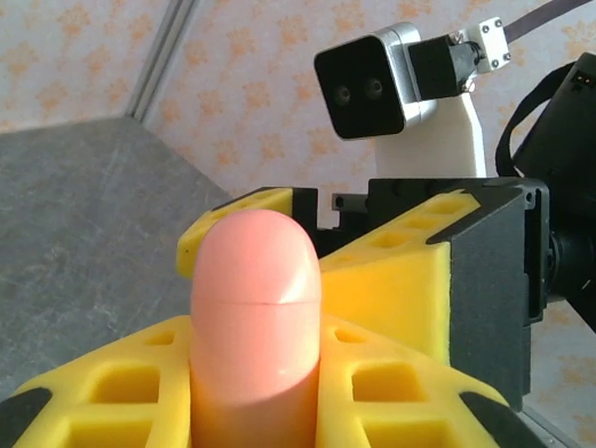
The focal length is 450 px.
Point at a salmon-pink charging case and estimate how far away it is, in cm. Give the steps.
Position in the image: (256, 309)
Opposite edges: (193, 328), (320, 330)
Apparent span = √((320 − 193)² + (330 − 328)²) = 127 px
Physical span ≈ 1.9 cm
Distance from the camera = focal length × physical span ÷ apparent span = 450 × 1.9 ÷ 127 = 6.7 cm
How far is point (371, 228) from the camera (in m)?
0.190
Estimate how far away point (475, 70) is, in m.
0.177
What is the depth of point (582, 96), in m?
0.191
